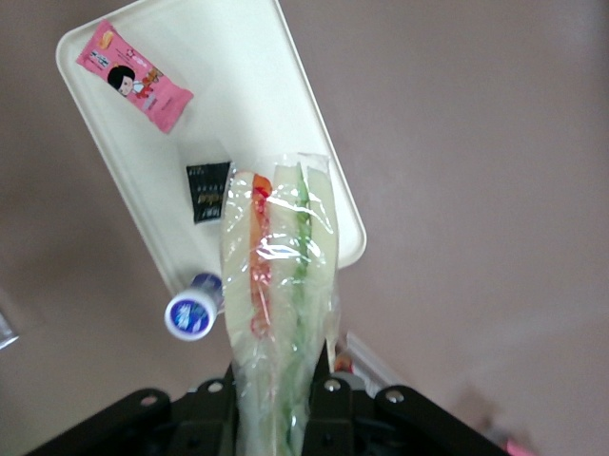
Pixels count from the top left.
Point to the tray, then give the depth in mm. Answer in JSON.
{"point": [239, 85], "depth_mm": 439}
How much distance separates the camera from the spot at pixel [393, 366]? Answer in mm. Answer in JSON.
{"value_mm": 520}
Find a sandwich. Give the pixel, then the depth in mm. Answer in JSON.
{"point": [277, 304], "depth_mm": 144}
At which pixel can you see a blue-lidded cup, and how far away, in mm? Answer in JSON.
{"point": [192, 314], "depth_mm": 410}
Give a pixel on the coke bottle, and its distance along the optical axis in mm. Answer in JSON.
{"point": null, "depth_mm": null}
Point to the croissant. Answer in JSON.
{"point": null}
